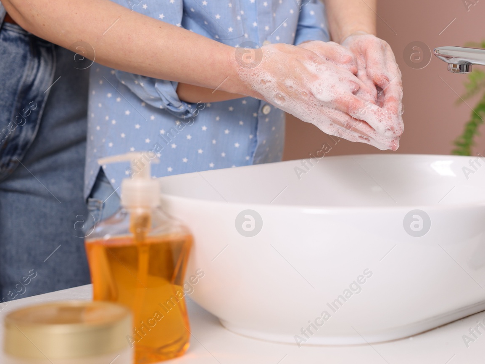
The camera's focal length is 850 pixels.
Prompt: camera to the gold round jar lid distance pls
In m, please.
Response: Depth: 0.54m.

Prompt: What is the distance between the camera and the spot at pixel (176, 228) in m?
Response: About 0.67m from the camera.

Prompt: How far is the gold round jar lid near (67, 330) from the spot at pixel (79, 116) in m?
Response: approx 0.65m

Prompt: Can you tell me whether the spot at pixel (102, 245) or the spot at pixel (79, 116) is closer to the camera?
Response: That would be the spot at pixel (102, 245).

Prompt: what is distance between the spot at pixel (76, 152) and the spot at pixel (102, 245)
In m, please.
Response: Around 0.55m.

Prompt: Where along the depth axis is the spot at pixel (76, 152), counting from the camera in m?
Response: Looks like 1.16m.

